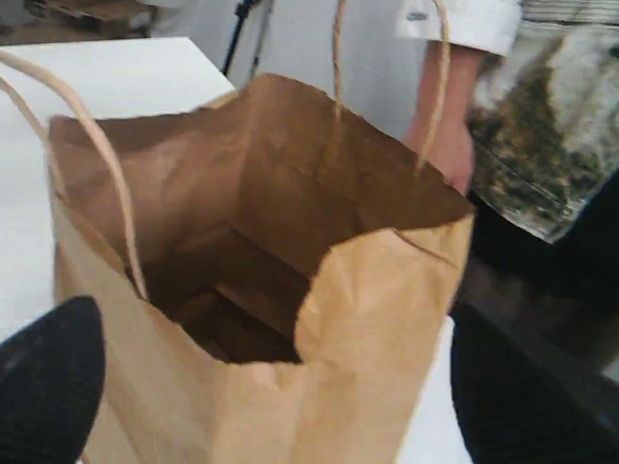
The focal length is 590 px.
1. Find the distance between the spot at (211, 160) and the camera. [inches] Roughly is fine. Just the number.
16
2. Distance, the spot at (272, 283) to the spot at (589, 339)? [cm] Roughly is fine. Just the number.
39
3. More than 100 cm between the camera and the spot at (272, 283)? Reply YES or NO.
NO.
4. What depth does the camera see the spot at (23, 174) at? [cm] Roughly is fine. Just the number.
64
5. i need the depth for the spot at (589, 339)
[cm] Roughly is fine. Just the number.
66
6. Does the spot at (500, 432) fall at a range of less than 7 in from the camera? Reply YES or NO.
YES.
